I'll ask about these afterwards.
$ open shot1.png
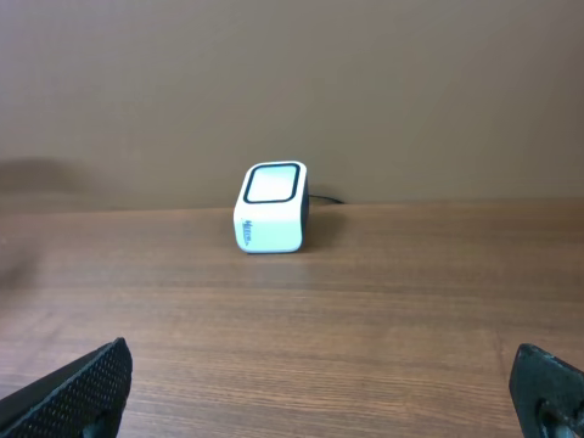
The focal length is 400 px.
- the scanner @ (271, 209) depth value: 50.9 cm
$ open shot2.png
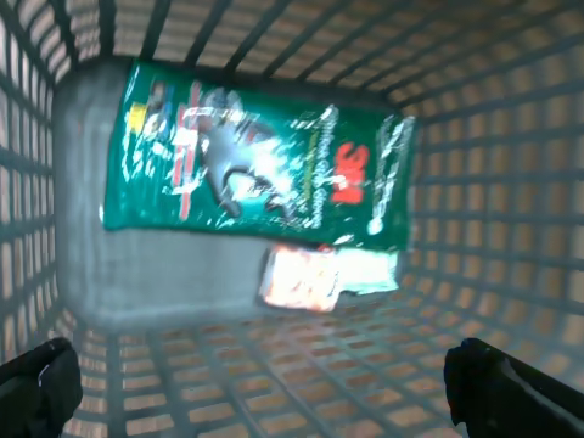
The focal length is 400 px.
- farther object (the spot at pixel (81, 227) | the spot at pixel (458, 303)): the spot at pixel (458, 303)
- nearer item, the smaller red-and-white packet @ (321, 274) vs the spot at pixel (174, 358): the spot at pixel (174, 358)
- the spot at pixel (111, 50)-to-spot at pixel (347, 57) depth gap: 4.6 cm
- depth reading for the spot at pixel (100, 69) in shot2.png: 31.9 cm
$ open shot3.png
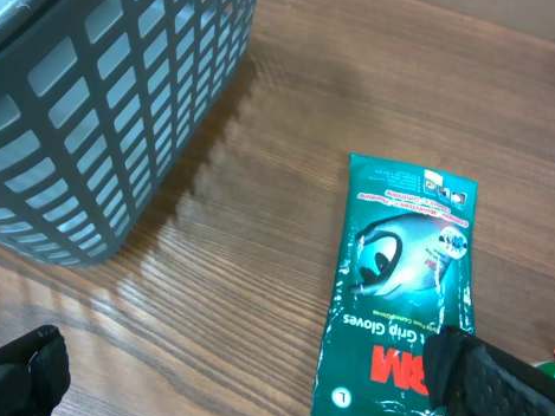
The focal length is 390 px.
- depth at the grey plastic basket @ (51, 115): 16.5 cm
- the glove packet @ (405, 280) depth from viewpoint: 36.9 cm
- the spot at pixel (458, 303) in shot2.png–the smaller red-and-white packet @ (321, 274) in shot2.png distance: 13.2 cm
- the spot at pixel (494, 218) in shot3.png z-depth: 43.4 cm
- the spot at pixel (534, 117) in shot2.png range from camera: 32.7 cm
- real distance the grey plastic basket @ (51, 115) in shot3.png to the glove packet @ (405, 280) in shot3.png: 32.0 cm
